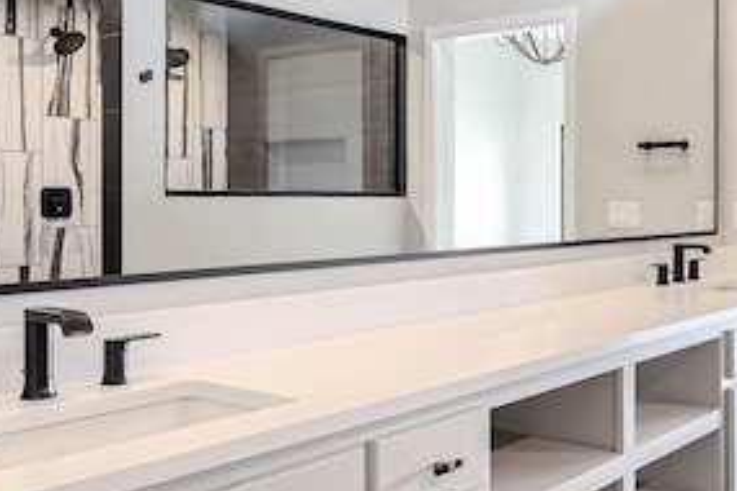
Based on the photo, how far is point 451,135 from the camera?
249 cm

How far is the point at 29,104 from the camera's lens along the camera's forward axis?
1647mm

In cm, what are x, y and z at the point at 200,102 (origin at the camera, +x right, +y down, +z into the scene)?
(-34, -30, 192)

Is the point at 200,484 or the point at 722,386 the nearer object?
the point at 200,484

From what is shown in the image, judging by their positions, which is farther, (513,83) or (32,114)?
(513,83)

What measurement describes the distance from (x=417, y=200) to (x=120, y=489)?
1.34m

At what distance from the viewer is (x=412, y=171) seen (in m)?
2.37

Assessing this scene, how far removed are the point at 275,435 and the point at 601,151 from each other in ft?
6.69

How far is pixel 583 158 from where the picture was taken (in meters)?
2.98

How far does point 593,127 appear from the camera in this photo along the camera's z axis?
3.02m

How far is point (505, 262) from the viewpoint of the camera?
106 inches

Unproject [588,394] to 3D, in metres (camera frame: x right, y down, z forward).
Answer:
(0.54, 0.37, 2.21)

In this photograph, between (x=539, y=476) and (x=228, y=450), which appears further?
(x=539, y=476)

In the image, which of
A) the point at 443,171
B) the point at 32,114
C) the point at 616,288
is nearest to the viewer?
the point at 32,114

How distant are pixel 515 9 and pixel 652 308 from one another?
998 mm

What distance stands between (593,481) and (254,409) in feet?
2.88

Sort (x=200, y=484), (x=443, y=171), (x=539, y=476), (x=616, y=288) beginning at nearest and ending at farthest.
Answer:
(x=200, y=484) < (x=539, y=476) < (x=443, y=171) < (x=616, y=288)

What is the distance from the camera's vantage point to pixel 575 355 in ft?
6.27

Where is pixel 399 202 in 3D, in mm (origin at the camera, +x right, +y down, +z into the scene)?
(85, -111, 2340)

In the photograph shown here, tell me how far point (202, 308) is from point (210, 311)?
2cm

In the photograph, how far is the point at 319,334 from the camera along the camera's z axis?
6.92 ft

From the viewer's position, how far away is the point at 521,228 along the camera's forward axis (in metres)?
2.75

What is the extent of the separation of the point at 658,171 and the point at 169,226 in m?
2.05
